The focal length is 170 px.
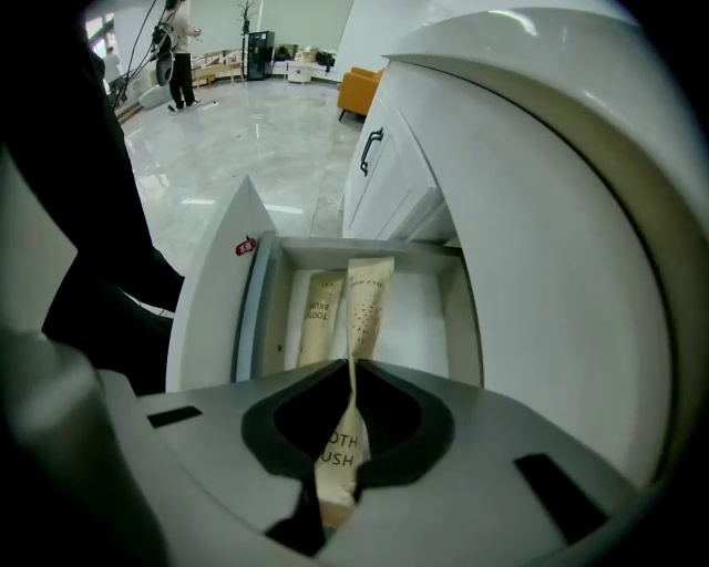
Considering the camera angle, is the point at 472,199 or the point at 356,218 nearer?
the point at 472,199

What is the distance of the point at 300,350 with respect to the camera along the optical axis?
171 mm

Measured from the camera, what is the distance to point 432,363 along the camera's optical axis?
189mm

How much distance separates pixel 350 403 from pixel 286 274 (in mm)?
145

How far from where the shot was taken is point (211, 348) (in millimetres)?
84

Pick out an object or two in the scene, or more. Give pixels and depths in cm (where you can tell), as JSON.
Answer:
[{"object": "tan paper toothbrush packet", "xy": [365, 298]}, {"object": "open white drawer", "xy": [471, 322], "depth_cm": 16.7}]

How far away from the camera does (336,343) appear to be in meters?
0.179

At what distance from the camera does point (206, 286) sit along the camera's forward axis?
0.084m

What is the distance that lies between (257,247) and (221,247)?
0.045 metres

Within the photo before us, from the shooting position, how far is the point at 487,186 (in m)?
0.083

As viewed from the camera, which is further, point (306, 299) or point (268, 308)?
point (306, 299)

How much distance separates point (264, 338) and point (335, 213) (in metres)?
0.895

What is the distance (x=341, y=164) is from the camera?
1102 millimetres

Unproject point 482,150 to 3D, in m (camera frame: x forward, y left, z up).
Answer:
(0.081, -0.089, 0.091)

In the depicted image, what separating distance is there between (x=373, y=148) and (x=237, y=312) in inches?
18.22

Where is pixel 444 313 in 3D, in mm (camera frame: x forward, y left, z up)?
(209, -122, -46)

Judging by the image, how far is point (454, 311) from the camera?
0.193 m

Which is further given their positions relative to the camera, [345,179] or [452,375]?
[345,179]
